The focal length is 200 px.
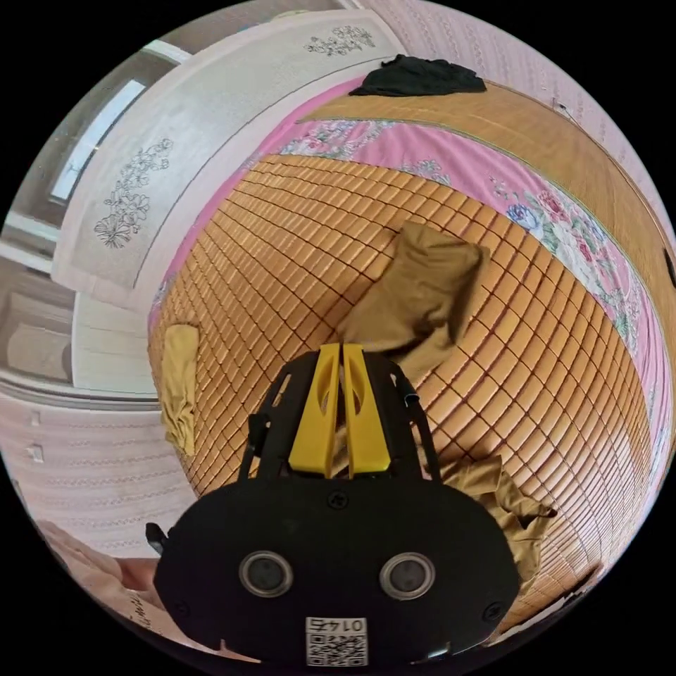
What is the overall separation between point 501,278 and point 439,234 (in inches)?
3.79

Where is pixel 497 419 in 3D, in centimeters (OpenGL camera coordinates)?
(18.1, -8.5, -17.0)

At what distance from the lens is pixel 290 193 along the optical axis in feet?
1.109

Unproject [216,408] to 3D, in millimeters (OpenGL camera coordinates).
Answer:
(-236, -124, -328)

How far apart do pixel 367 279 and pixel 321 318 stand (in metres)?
0.080

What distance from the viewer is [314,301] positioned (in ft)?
0.890

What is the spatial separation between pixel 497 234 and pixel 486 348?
0.510 feet

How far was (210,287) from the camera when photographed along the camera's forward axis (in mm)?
395

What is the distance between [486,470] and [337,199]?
44.0 cm

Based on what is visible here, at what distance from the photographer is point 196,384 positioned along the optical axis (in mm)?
366

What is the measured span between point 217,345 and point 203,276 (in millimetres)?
214

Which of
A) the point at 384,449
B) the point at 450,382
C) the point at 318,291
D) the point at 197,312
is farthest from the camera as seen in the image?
the point at 197,312

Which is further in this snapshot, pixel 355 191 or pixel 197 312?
pixel 197 312

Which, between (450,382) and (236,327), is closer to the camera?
(450,382)

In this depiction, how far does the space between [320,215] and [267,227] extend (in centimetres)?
12.8

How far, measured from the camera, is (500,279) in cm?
18.4

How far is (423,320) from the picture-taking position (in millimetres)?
213

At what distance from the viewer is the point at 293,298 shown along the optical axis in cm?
28.7

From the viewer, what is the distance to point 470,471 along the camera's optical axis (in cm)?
15.8

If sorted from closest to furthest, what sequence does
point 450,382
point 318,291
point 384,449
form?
point 384,449, point 450,382, point 318,291

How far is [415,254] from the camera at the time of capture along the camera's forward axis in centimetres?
22.1

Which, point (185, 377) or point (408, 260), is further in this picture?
point (185, 377)

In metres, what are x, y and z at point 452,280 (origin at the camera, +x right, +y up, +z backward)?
(0.137, 0.076, -0.205)
